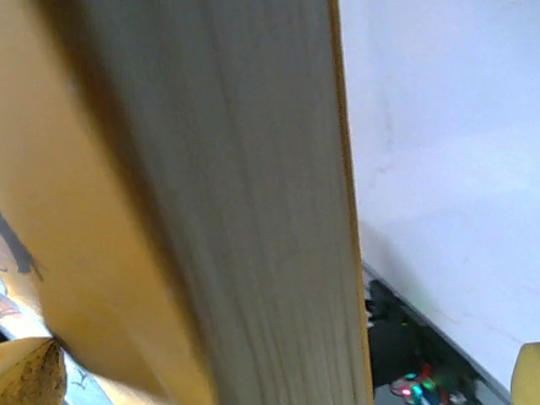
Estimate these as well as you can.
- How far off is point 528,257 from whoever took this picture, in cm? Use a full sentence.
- Point 528,257 has a depth from the camera of 33.3 centimeters.
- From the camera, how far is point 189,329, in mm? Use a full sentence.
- In this image, the depth of point 189,329 is roughly 67 millimeters.
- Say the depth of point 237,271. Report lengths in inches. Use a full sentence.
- Point 237,271 appears at a camera distance of 2.7 inches.
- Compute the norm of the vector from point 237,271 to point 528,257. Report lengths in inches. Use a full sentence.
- In the real scene, point 237,271 and point 528,257 are separated by 12.7 inches, point to point.
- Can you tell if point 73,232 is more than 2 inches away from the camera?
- yes
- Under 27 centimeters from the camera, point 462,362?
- no
